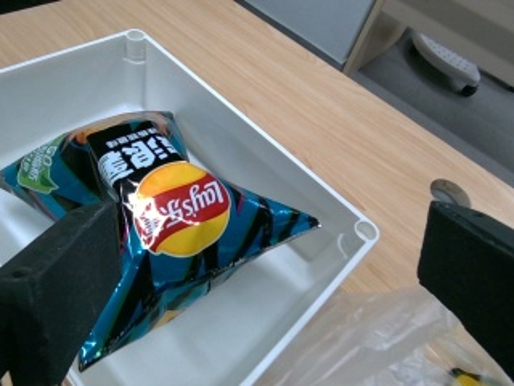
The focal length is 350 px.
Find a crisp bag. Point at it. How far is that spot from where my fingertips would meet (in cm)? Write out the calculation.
Where the fingertips would meet: pixel (266, 213), depth ~ 11.2 cm
Crisp bag: pixel (199, 225), depth ~ 20.2 cm
Ahead = object depth - fingertip depth = 20.2 - 11.2 = 9.0 cm
Right of the fingertips ~ -3.1 cm
Down from the fingertips ~ 1.3 cm
Total distance = sqrt(ahead**2 + right**2 + down**2) = sqrt(9.0**2 + (-3.1)**2 + 1.3**2) = 9.6 cm
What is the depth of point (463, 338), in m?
0.284
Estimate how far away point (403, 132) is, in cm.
45.9
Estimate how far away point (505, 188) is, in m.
0.433
